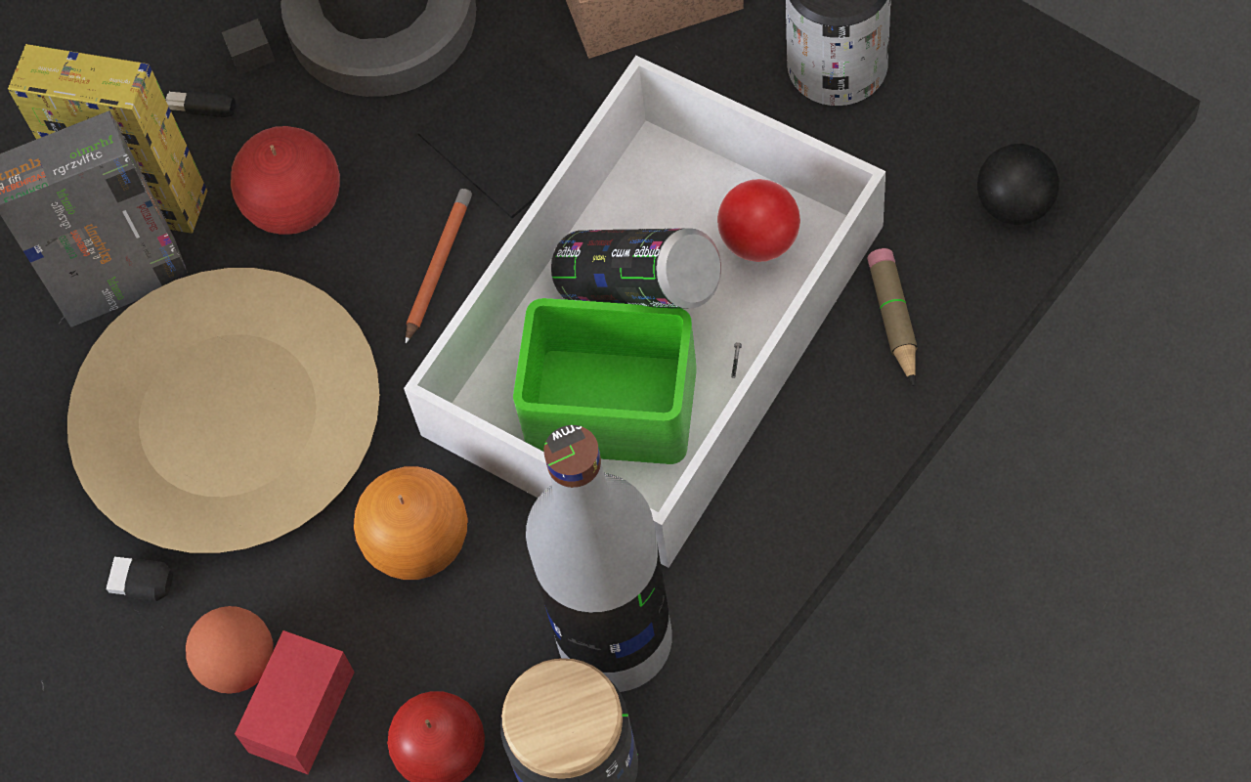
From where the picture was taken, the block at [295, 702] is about 1.5 meters away.
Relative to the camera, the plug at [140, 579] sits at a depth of 1.6 meters.
